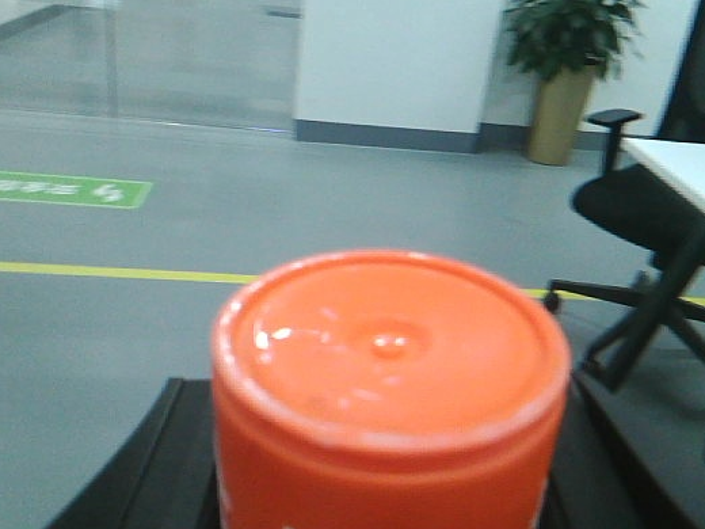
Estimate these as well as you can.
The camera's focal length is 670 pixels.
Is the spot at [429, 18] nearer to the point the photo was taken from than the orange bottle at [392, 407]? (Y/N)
N.
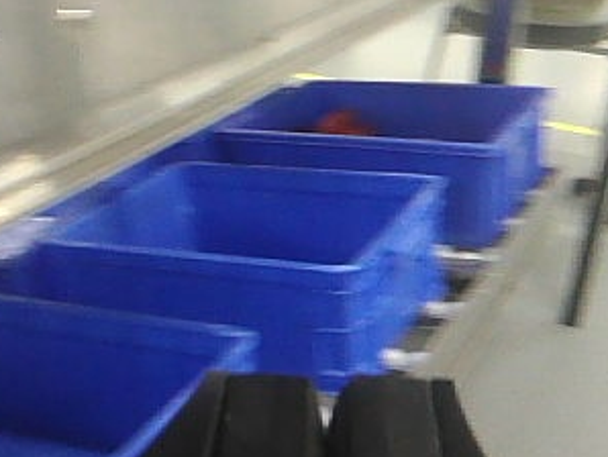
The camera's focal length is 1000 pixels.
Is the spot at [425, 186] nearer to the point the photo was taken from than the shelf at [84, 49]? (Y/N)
N.
